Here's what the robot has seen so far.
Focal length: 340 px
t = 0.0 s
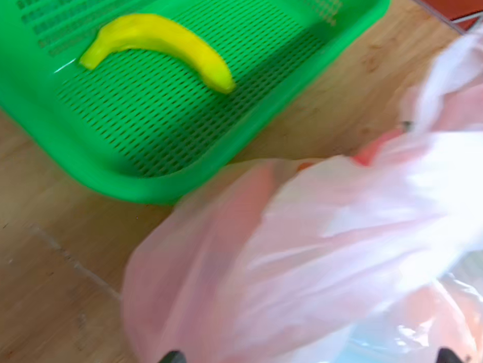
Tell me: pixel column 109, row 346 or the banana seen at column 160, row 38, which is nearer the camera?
Pixel column 109, row 346, by the look of it.
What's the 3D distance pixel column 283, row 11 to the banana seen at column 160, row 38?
approx 179 mm
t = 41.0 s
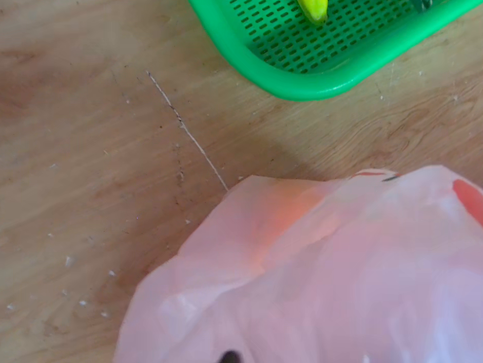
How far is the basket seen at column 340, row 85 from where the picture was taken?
I'd estimate 216 mm.
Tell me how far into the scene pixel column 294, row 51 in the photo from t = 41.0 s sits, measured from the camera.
Its depth is about 316 mm.
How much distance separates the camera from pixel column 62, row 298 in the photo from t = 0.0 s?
Roughly 304 mm.
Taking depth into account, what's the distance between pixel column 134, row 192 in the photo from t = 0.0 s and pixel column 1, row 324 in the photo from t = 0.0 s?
I'd say 152 mm.
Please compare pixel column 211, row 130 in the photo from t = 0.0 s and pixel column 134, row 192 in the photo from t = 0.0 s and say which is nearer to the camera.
Pixel column 134, row 192 in the photo from t = 0.0 s, I think.
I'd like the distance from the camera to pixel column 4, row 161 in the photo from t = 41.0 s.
Roughly 306 mm.
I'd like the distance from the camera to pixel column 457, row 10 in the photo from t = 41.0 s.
It's about 221 mm away.
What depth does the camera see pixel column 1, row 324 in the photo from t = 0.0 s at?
Depth: 297 mm.
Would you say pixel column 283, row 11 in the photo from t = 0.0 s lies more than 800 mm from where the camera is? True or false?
False
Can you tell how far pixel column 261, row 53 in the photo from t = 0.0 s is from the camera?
430 mm.
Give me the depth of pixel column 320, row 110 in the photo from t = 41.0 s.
Estimated at 313 mm.
